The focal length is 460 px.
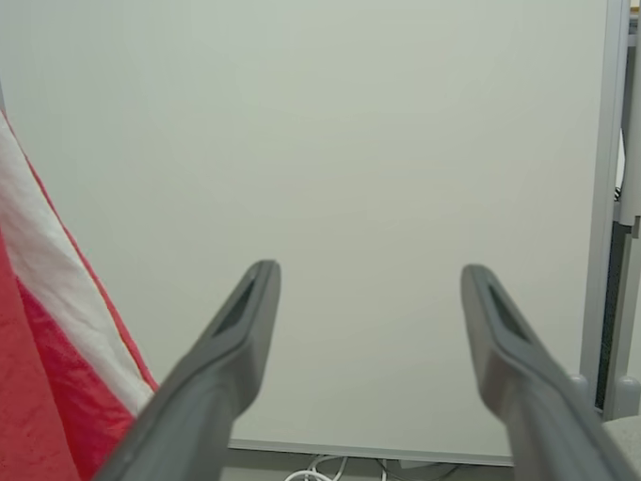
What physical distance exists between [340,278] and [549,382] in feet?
2.28

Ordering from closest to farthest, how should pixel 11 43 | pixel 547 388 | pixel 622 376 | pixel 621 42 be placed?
pixel 547 388 < pixel 621 42 < pixel 622 376 < pixel 11 43

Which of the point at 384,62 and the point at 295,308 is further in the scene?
the point at 295,308

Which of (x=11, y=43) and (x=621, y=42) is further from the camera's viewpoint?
(x=11, y=43)

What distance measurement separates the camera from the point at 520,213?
66.6 centimetres

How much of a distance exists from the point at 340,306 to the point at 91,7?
2.022 feet

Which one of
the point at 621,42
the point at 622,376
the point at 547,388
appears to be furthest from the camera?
the point at 622,376

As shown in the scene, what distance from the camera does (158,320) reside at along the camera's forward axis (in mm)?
872

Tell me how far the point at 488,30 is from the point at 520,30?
4.3cm

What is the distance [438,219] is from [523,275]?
6.30 inches

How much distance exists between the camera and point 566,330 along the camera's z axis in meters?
0.69

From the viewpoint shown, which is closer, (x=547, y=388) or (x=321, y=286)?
(x=547, y=388)

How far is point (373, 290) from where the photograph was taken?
0.75 metres

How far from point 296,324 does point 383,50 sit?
461mm

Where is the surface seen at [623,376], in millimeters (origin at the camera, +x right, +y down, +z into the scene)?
(486, 220, 680)

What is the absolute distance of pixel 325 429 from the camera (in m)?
0.84

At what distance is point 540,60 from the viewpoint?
61.2 centimetres

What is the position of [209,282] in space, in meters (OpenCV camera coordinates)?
(-0.192, 0.074, 0.827)

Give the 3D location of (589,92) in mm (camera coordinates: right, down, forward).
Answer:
(373, -207, 604)

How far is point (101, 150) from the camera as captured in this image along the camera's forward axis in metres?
0.82

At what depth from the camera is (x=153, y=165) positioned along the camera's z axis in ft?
2.63

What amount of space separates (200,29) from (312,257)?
387 millimetres

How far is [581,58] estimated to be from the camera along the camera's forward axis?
0.60m
